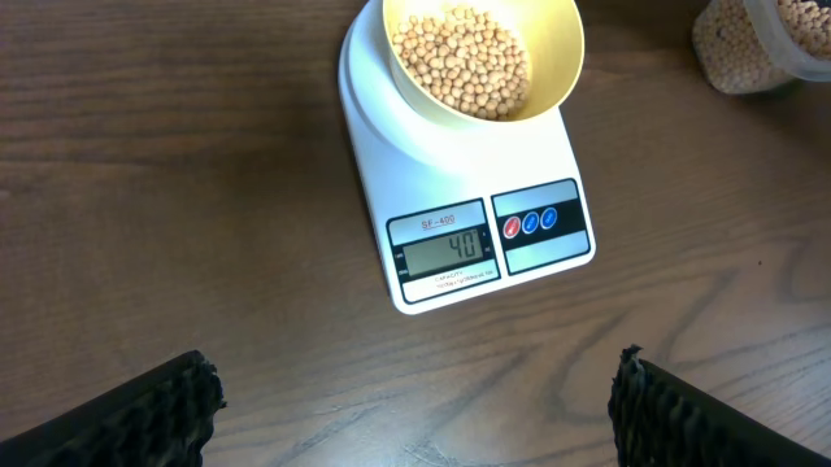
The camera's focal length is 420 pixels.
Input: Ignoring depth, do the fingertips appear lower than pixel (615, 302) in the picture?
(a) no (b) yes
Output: b
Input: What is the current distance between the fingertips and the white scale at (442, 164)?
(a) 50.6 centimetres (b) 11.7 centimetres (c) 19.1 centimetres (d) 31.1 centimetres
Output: c
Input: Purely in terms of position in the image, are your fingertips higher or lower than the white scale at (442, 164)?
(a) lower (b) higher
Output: a
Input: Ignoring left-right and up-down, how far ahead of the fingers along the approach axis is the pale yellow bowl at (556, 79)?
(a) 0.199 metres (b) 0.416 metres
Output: a
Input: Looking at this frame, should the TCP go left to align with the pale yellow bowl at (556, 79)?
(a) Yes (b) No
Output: b
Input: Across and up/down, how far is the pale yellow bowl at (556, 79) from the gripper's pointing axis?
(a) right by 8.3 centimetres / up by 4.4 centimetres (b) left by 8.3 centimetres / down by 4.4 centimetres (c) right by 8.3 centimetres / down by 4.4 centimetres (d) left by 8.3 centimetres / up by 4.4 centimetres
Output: a
